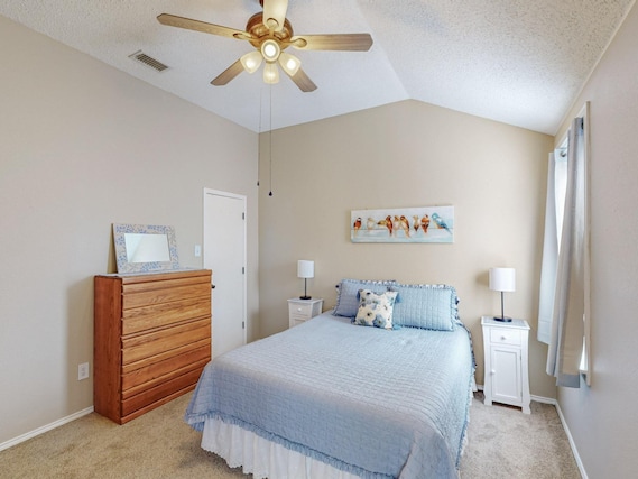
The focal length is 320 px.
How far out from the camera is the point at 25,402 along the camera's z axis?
227cm

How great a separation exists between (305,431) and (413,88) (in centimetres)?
307

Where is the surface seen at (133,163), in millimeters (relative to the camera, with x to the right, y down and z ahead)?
(-1754, -722, 2993)

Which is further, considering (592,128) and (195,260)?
(195,260)

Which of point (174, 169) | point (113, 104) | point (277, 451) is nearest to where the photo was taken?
point (277, 451)

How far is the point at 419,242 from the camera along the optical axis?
344cm

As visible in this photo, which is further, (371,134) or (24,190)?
(371,134)

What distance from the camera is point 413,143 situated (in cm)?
351

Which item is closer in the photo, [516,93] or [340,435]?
[340,435]

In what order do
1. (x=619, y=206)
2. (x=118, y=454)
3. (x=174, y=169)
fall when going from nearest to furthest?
(x=619, y=206)
(x=118, y=454)
(x=174, y=169)

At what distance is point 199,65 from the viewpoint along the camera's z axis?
281 cm

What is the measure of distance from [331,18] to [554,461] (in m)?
3.29

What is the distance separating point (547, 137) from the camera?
2.97m

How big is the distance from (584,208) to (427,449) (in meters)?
1.65

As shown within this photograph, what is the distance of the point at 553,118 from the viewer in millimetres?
2634

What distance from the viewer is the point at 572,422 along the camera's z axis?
225 cm

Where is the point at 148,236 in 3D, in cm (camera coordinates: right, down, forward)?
(-167, -3, 310)

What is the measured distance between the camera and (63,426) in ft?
7.98

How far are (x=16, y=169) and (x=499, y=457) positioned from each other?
3.87 meters

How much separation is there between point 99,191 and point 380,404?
277cm

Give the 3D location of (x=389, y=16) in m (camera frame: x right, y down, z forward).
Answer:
(0.45, -1.44, 2.07)

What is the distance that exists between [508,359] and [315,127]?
3273 millimetres

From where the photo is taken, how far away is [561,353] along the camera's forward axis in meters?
1.94
